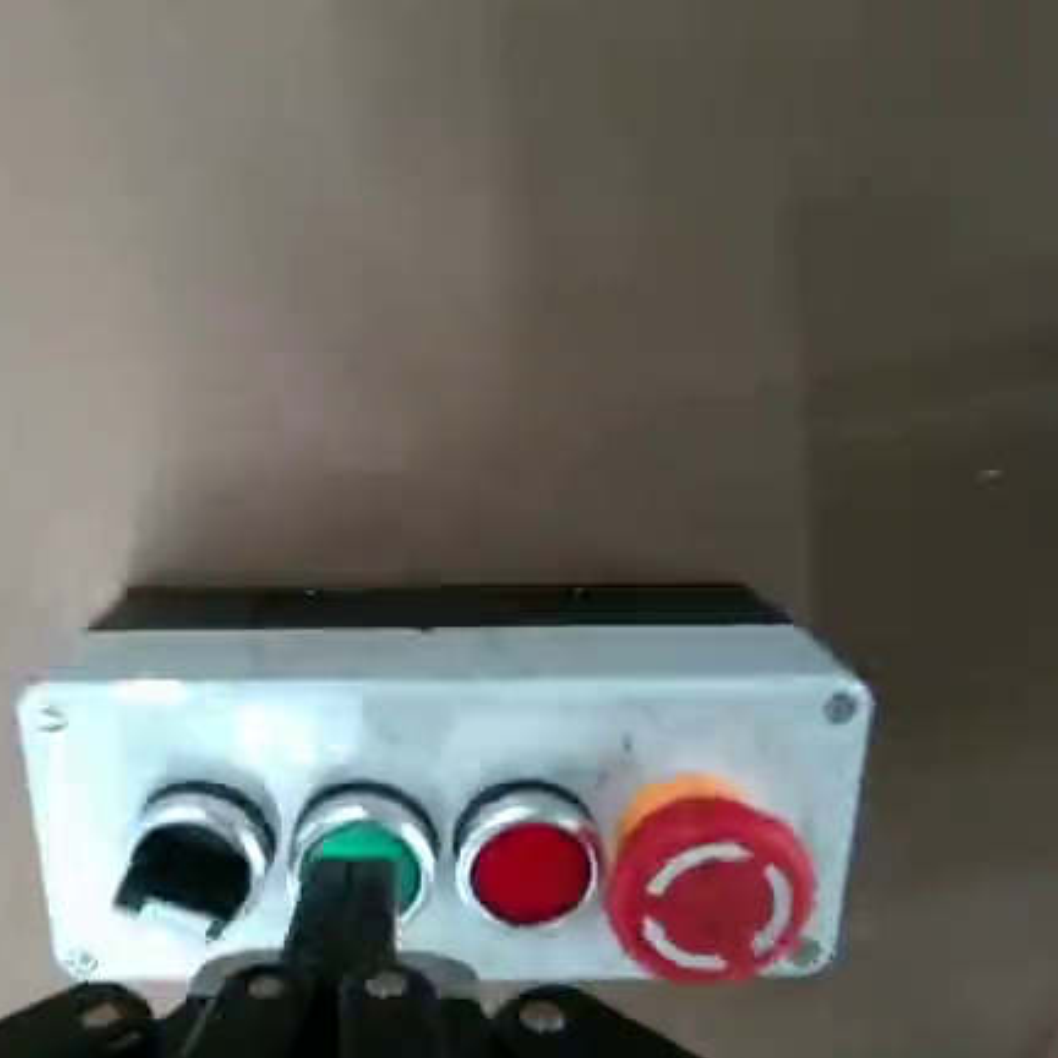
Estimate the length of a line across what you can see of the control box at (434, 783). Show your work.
True size: about 16.8 cm
Edge pixels: (30, 783), (858, 783)
Apparent size = 858 - 30 = 828 px
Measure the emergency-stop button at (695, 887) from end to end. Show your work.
True size: about 3.8 cm
Edge pixels: (611, 887), (814, 887)
Apparent size = 814 - 611 = 203 px
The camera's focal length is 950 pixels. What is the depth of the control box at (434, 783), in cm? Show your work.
Depth = focal length * true size / apparent size = 950 * 16.8 / 828 = 19.3 cm
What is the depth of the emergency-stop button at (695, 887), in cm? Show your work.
Depth = focal length * true size / apparent size = 950 * 3.8 / 203 = 17.8 cm
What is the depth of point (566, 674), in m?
0.19
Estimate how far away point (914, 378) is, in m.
0.23
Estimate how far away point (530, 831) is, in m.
0.18
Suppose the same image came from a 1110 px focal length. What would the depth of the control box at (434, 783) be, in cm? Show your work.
Depth = focal length * true size / apparent size = 1110 * 16.8 / 828 = 22.5 cm
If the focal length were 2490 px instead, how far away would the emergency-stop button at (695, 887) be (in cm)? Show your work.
Depth = focal length * true size / apparent size = 2490 * 3.8 / 203 = 46.6 cm
